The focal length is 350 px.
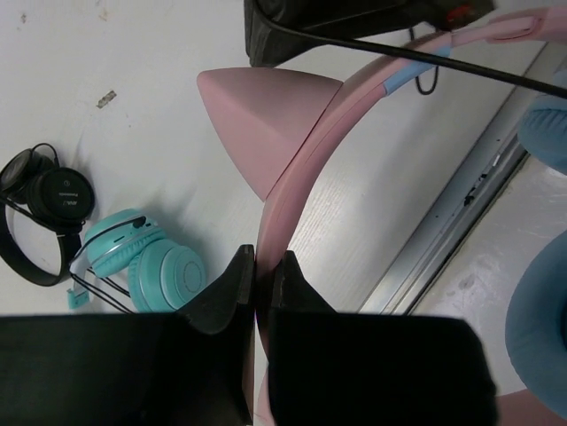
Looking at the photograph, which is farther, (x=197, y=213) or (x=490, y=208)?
(x=197, y=213)

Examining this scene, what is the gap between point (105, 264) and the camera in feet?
1.160

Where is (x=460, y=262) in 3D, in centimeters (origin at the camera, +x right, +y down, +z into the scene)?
(16.8, 4.4, 32.9)

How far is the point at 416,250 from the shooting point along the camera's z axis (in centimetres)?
34.4

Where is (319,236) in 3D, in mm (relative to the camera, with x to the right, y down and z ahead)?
(38, 21, 368)

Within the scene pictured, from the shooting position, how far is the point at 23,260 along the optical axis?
0.475 metres

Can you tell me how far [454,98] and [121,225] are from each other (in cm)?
34.6

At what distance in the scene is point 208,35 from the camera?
1.249ft

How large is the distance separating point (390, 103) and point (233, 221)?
0.673ft

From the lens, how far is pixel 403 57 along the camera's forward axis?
107 millimetres

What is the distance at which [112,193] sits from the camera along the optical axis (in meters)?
0.434

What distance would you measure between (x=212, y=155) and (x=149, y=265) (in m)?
0.137

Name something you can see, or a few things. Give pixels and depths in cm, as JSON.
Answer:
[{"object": "headphones", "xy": [301, 151], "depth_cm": 11.6}]

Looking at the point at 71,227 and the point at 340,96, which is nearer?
the point at 340,96

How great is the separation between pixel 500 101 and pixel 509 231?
11.8 centimetres

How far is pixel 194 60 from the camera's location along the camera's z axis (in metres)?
0.388

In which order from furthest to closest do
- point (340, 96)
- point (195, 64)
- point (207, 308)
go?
point (195, 64) > point (340, 96) > point (207, 308)

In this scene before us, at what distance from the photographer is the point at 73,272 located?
403 millimetres
